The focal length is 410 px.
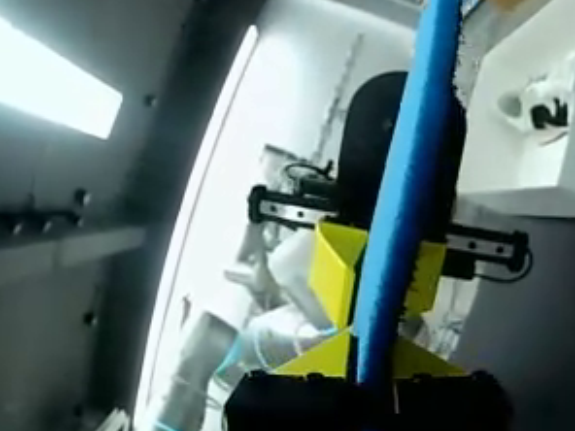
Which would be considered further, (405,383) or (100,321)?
(100,321)

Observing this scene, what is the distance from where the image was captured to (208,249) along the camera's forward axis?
4.923m

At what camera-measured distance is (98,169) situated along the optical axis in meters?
4.037

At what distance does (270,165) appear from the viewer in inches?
68.45

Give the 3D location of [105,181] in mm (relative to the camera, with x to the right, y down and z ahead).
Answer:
(-2038, -339, 4264)

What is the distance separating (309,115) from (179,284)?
2.590 meters

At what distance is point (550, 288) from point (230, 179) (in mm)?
4497

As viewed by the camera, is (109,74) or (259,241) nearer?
(259,241)

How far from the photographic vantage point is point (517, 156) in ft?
2.307

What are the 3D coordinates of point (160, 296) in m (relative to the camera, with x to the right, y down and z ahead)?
(-1.622, 1.007, 4.954)

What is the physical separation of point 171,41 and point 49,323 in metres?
3.463

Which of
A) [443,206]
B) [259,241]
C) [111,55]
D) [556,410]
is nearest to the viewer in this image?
[443,206]

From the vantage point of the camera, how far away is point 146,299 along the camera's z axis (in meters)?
4.999

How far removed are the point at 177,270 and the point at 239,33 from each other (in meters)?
2.970

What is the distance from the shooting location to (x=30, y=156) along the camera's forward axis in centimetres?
284.1

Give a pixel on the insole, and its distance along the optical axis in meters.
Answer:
(408, 198), 0.084 meters

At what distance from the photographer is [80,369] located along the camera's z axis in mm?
4691

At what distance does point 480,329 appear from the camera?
0.699 metres
